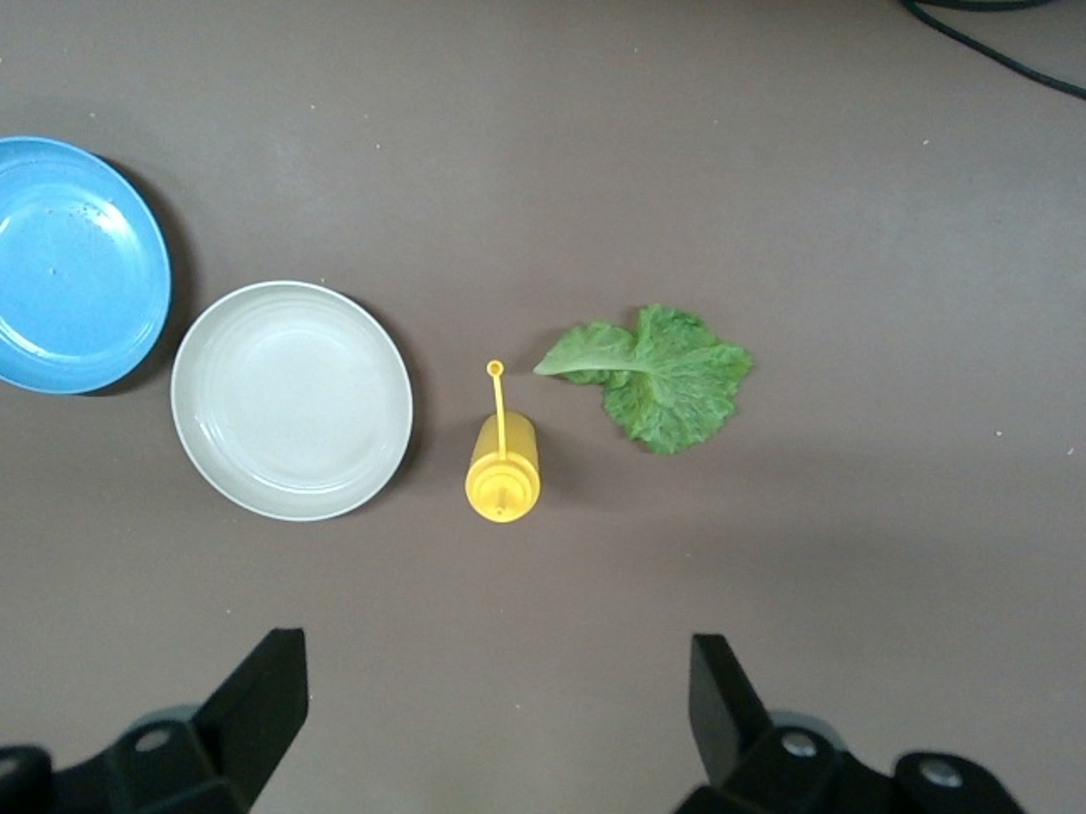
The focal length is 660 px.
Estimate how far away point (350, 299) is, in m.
0.541
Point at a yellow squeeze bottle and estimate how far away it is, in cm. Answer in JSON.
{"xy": [503, 473], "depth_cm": 41.1}
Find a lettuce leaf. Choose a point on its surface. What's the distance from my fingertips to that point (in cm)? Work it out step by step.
Where the fingertips would meet: pixel (504, 648), depth ≈ 16.4 cm
Lettuce leaf: pixel (669, 377), depth ≈ 53.1 cm
Ahead = object depth - fingertip depth = 53.1 - 16.4 = 36.7 cm
Right of the fingertips ≈ 10.9 cm
Down from the fingertips ≈ -8.6 cm
Distance = √(ahead² + right² + down²) = √(36.7² + 10.9² + (-8.6)²) = 39.2 cm
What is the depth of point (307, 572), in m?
0.586
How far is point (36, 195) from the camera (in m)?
0.516
